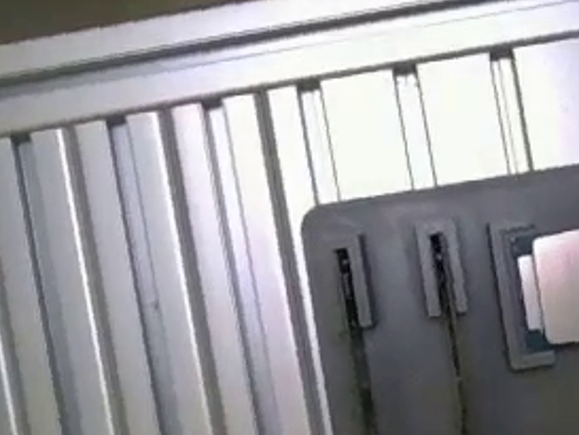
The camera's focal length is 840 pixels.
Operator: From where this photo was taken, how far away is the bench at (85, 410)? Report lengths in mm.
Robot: Depth: 351 mm.
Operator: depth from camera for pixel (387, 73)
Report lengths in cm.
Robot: That's 34.4 cm.
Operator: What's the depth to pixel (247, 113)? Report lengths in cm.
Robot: Roughly 35.2 cm from the viewpoint.
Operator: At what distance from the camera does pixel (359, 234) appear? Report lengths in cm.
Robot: It's about 31.5 cm away.
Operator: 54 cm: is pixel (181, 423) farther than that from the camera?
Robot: no
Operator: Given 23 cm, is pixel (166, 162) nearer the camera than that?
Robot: no
